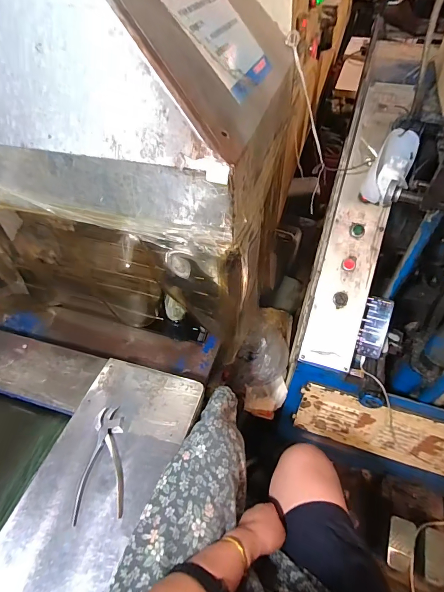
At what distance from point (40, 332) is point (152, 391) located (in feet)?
1.32

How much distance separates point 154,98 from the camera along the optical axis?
45.3 cm

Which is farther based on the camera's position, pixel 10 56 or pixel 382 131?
pixel 382 131

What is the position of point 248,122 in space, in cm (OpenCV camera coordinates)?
(4.0, -26.7, 53.4)

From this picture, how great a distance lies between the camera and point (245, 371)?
1305 millimetres

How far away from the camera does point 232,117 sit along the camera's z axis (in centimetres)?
51.0

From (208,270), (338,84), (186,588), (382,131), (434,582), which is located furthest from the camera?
(338,84)

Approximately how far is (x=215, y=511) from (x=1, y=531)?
1.093 feet

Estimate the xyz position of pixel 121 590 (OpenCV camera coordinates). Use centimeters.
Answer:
(-13.1, 38.5, 45.3)

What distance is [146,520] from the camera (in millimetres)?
513

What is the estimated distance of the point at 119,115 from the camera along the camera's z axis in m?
0.48

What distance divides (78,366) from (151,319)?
217mm

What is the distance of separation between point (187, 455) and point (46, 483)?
0.24 meters

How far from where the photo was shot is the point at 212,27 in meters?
0.54

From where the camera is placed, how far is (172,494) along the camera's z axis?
539 millimetres

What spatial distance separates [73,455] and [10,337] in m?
0.49

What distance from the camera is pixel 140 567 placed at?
0.47 metres

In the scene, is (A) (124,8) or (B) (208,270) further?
(B) (208,270)

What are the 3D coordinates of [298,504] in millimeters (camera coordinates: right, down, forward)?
(131, 358, 594)

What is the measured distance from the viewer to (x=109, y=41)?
1.430 feet

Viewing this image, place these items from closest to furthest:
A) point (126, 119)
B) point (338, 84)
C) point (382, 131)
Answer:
point (126, 119) → point (382, 131) → point (338, 84)

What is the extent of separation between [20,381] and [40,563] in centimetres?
35.2
